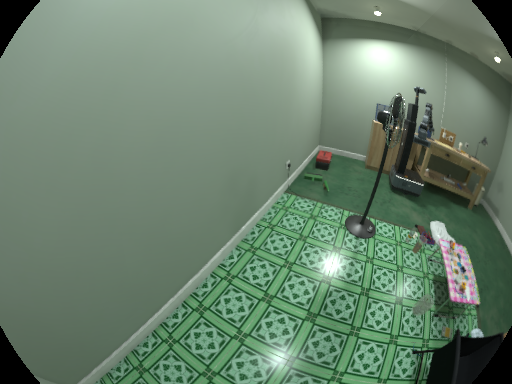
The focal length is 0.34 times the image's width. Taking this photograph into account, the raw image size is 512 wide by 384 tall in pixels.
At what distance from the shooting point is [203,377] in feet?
1.64

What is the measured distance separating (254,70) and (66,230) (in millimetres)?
1275

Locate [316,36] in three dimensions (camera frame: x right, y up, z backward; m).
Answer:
(0.919, 2.363, -1.777)

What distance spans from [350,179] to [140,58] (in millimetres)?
2515

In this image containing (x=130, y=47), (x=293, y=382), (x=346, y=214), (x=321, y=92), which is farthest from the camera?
(x=321, y=92)

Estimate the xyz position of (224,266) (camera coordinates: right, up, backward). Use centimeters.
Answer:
(-22.7, -53.8, -116.3)

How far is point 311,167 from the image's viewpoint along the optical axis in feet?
8.28

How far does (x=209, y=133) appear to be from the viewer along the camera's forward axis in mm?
815

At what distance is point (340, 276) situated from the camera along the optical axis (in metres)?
1.02

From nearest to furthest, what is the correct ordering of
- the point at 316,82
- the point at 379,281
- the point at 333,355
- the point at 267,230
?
the point at 333,355, the point at 379,281, the point at 267,230, the point at 316,82

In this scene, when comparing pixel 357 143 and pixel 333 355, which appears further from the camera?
pixel 357 143

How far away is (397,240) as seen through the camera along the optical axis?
1202 mm

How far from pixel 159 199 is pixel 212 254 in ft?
1.97

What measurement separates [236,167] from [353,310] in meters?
1.20

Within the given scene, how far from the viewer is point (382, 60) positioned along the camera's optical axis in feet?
5.60

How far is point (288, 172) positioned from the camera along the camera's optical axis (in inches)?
75.60

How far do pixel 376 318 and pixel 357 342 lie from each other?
0.21 m

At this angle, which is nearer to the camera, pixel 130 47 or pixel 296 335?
pixel 130 47

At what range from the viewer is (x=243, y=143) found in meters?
1.09

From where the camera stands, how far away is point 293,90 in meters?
1.53

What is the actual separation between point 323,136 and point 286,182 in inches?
66.32

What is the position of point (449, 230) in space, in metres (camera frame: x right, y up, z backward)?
(2.348, -0.467, -1.116)

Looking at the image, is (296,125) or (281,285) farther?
(296,125)
